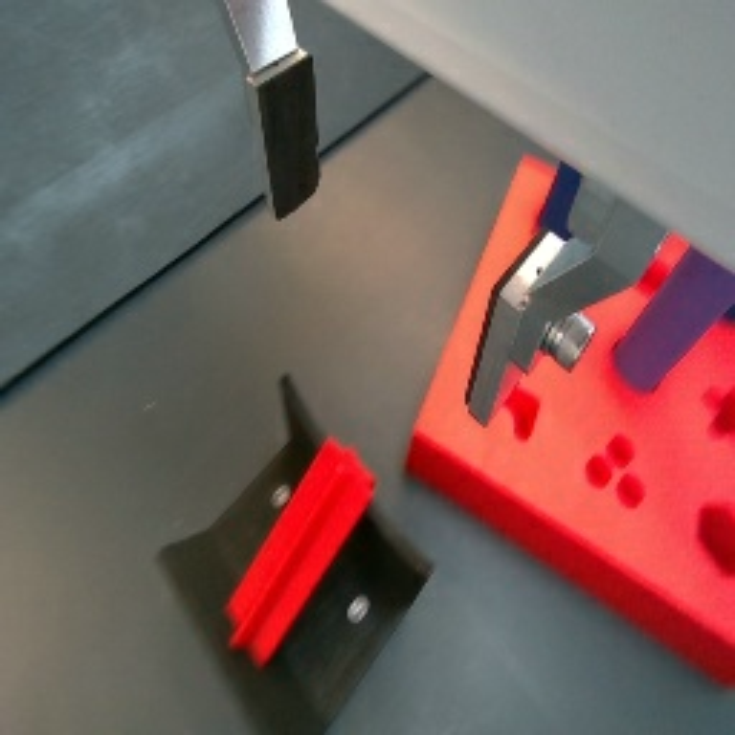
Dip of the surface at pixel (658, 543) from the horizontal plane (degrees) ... 0
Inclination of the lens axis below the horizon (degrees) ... 59
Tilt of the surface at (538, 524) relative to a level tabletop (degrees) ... 89
